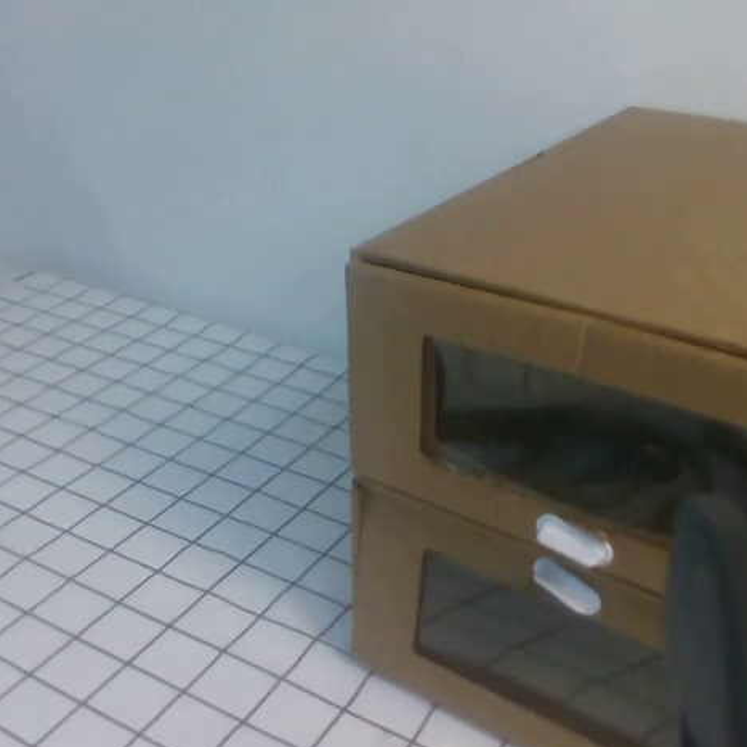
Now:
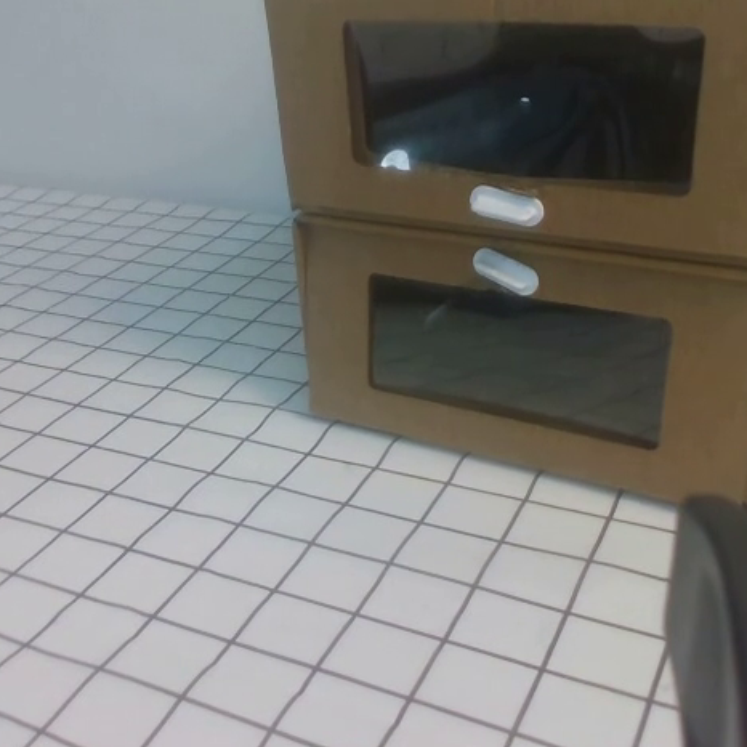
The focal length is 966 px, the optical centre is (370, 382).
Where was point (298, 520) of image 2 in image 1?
out of view
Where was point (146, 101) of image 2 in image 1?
[224, 232]
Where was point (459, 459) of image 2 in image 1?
[498, 746]
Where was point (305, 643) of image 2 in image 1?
out of view
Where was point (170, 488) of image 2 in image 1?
[201, 737]
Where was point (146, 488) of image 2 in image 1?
[177, 733]
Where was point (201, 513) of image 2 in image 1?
out of view
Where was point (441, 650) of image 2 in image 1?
out of view
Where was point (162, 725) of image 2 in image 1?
out of view
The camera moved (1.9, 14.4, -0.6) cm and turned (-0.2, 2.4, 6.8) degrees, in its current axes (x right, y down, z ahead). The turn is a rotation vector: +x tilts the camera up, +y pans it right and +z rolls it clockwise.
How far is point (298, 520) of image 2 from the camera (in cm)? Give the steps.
In image 1: out of view, so can't triangulate
Depth by eye: about 49.6 cm
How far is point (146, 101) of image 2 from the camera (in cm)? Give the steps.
In image 1: (224, 232)
Lens distortion: small
Corrected for the turn = (224, 232) rotated by (0.2, -2.4, -6.8) degrees = (165, 248)
Disparity in y = 248 - 101 = 147 px
Pixels from centre = 248 - 382 = -134 px
Depth = (focal length * move down - pixels from centre * move ahead) / disparity = (966 * 14.4 - (-134) * (-0.6)) / 147 = (13910.4 - 80.4) / 147 = 13830 / 147 = 94.1 cm
